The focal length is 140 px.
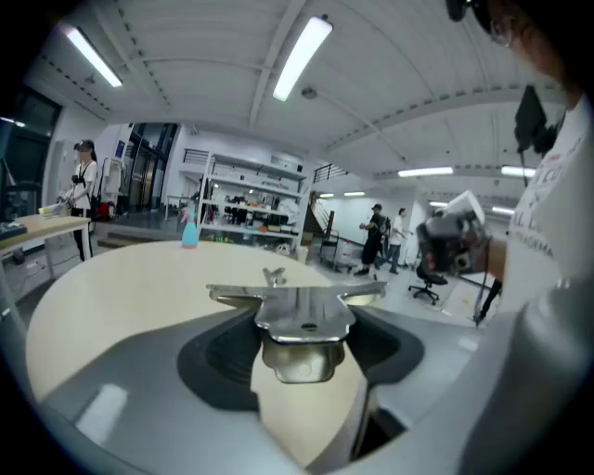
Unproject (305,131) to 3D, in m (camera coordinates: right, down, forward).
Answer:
(0.154, -2.350, 2.664)

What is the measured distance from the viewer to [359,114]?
179.8cm

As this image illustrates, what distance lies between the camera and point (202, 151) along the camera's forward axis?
6.27 meters

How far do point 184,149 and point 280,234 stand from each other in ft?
27.09

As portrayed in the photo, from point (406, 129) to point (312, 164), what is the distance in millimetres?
2140

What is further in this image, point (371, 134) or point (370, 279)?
point (370, 279)

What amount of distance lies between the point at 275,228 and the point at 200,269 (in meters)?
2.29

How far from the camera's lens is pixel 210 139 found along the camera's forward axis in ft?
20.33

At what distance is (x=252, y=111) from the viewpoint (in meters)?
1.90

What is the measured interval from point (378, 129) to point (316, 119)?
116.4cm

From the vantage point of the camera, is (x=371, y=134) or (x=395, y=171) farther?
(x=395, y=171)

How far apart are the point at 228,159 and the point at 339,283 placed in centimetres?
309.6

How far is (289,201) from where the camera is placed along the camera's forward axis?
108.19 inches

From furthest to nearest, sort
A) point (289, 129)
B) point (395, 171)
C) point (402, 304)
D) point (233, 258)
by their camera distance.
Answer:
1. point (395, 171)
2. point (289, 129)
3. point (402, 304)
4. point (233, 258)

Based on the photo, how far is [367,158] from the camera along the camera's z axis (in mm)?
3274

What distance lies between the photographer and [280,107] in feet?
6.43

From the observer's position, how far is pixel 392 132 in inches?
76.45

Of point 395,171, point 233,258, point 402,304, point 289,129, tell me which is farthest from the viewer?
point 395,171

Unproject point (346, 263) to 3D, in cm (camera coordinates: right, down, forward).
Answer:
(108.0, 60.7, 304.2)

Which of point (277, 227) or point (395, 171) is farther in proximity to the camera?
point (395, 171)

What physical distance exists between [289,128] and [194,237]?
3.15 m

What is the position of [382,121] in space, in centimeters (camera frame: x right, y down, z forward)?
(140.9, -195.5, 173.4)

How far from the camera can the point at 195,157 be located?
20.374ft
